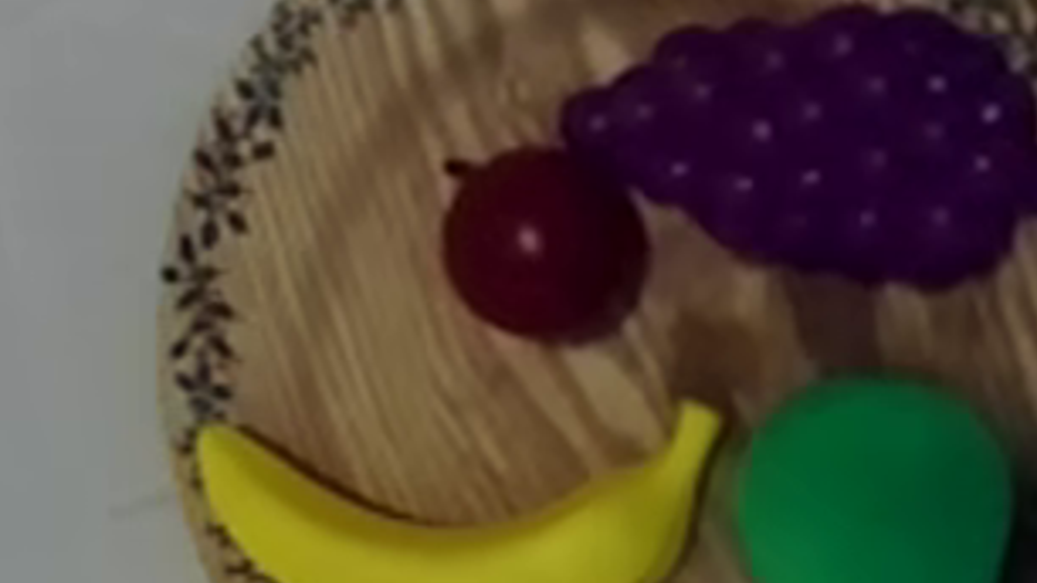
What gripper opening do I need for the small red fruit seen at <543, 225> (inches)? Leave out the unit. 2.1
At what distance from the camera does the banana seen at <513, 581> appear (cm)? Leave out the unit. 36.1
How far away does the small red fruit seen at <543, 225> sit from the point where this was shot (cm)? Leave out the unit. 33.3
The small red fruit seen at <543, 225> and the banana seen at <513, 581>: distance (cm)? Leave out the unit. 9.8
